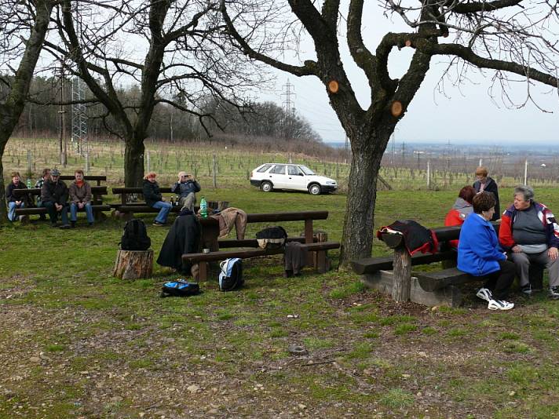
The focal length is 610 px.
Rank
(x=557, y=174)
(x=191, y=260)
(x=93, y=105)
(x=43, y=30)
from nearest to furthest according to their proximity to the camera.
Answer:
(x=191, y=260), (x=43, y=30), (x=93, y=105), (x=557, y=174)

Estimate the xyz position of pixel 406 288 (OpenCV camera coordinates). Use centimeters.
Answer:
(137, 86, 657)

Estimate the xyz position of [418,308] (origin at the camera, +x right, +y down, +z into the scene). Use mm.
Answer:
(1457, 1044, 6378)

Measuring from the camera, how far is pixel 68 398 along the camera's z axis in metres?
4.39

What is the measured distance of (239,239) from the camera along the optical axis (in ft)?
29.5

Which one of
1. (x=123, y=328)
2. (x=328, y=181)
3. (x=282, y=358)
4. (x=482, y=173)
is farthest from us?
(x=328, y=181)

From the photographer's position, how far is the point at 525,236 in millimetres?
6708

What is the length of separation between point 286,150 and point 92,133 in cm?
1724

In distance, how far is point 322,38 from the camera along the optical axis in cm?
796

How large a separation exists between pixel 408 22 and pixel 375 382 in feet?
11.4

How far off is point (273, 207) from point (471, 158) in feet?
111

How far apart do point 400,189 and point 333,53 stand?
19.0 meters

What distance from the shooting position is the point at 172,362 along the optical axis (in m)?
5.08

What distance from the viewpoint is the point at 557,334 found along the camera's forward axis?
17.8 ft

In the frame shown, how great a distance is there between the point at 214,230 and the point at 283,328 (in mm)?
2927

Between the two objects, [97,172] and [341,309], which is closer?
[341,309]

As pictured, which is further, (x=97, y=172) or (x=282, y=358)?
(x=97, y=172)

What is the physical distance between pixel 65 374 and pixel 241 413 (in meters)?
1.62

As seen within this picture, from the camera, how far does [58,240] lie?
1178cm

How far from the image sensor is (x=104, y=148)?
1882 inches

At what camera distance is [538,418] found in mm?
3871

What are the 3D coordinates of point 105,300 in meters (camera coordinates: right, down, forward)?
(-2.05, 1.08, 7.21)

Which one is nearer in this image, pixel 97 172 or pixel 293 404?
pixel 293 404
